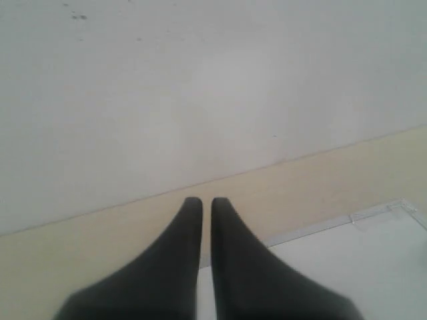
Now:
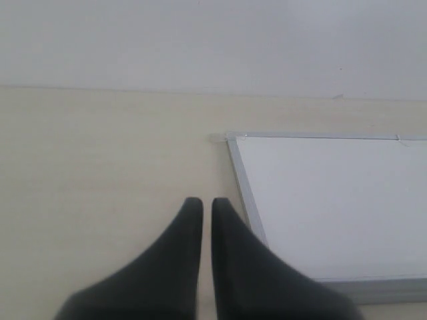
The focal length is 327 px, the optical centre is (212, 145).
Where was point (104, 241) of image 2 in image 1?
out of view
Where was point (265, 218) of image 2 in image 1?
out of view
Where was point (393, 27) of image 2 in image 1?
[322, 93]
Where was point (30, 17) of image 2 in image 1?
out of view
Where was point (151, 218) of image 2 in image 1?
out of view
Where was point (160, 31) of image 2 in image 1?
[67, 169]
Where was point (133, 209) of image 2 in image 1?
out of view
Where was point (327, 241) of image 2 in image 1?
out of view
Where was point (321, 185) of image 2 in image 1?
out of view
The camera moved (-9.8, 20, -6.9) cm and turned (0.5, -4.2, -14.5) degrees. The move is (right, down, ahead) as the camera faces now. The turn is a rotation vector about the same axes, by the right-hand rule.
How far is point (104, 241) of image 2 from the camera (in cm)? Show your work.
Same point in image 1: out of view, so can't triangulate
Estimated depth ≈ 34.8 cm
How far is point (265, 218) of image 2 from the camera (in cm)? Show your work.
Same point in image 1: out of view, so can't triangulate
Estimated depth ≈ 39.0 cm
